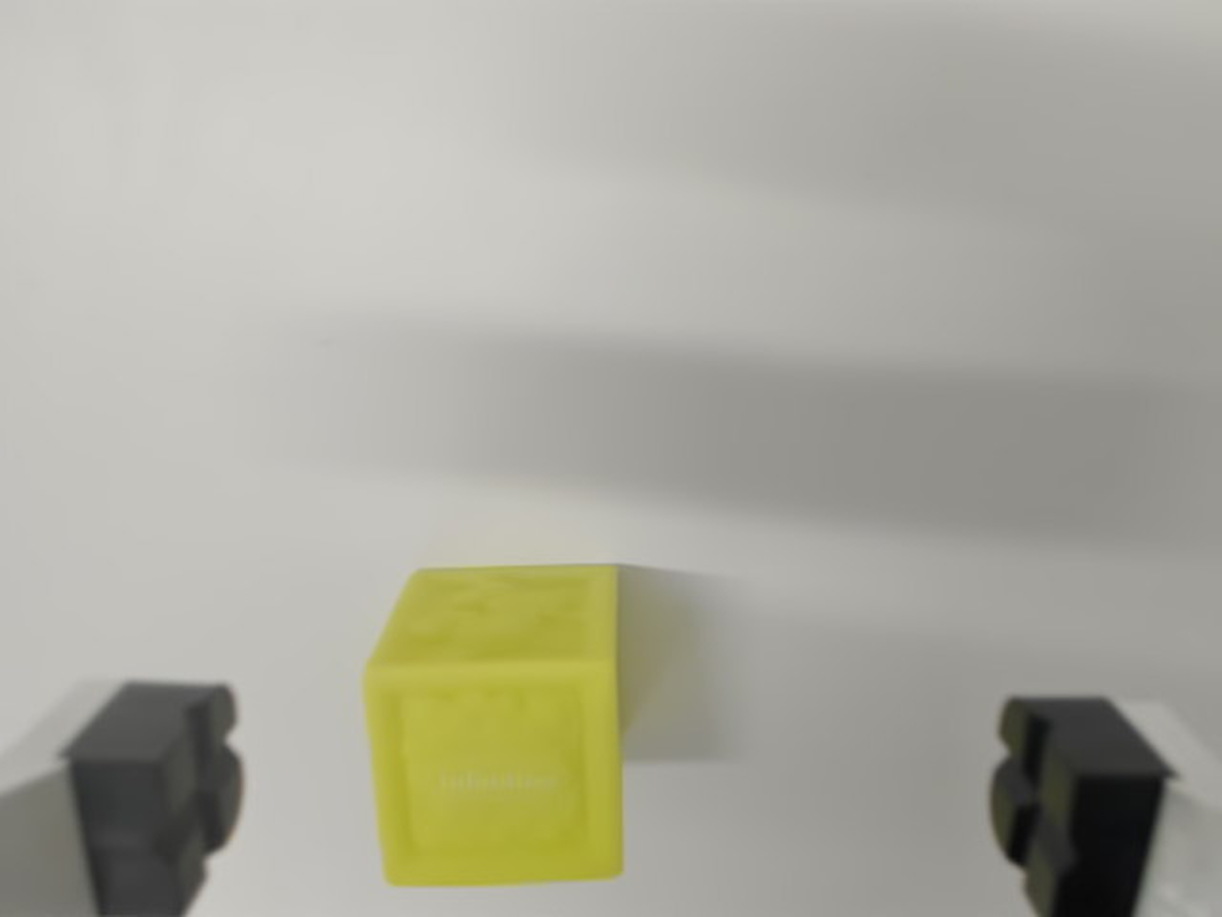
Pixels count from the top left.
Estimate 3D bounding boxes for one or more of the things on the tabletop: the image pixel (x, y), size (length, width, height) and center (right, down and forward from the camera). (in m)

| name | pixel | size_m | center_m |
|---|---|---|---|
| yellow cube block | [491, 694] | [0.058, 0.054, 0.051] | [-0.026, 0.062, 0.241] |

